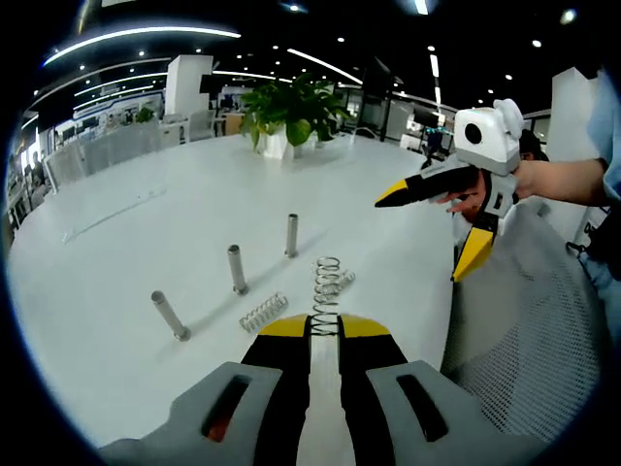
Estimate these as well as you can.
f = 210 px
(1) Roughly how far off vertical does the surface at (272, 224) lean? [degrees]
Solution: 90 deg
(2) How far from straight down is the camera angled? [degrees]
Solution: 56 deg
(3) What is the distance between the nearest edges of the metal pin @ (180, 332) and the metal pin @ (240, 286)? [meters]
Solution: 0.068 metres
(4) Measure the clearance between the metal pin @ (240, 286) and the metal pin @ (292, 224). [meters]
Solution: 0.070 metres
